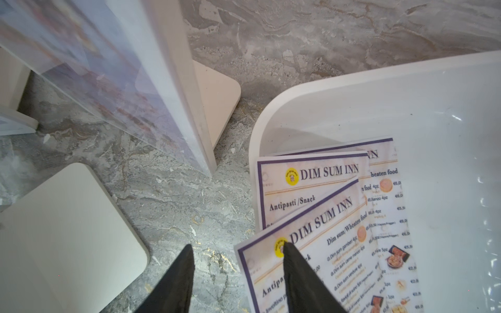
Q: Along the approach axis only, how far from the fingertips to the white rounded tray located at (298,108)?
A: 8.2 centimeters
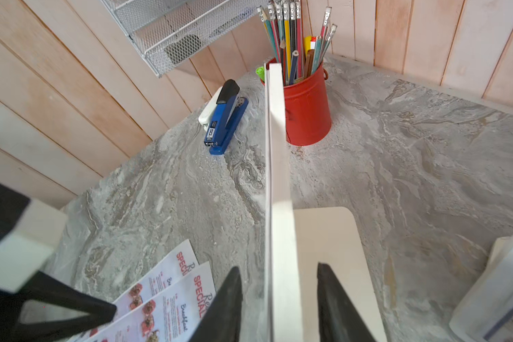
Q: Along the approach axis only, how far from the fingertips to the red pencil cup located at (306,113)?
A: 27.2 centimeters
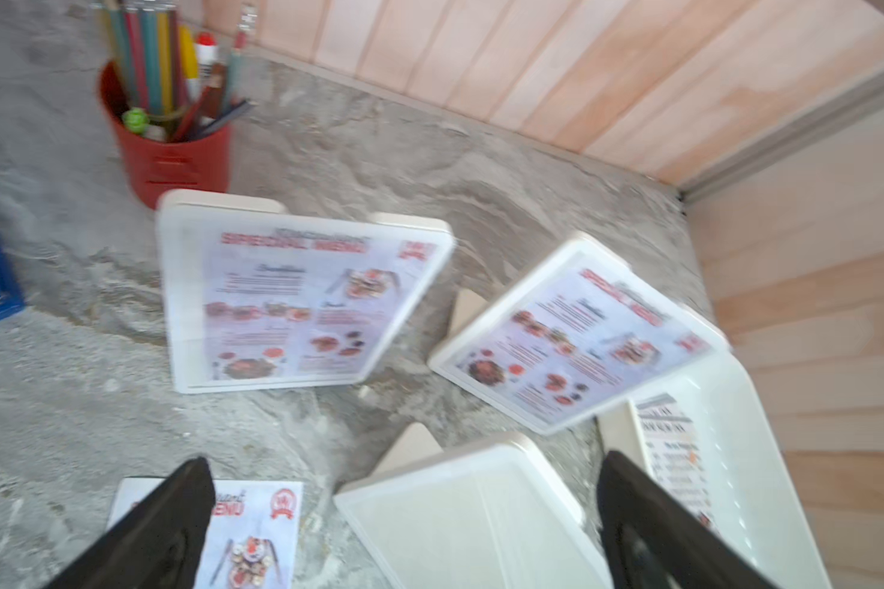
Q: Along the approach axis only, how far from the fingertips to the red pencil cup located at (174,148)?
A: 24.0 centimeters
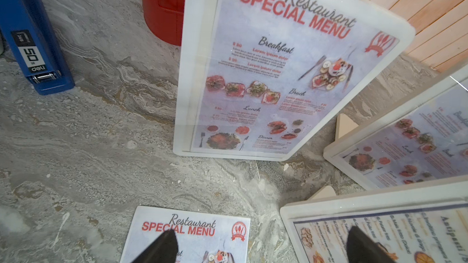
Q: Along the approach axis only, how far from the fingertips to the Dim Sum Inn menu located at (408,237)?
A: 4.5 centimeters
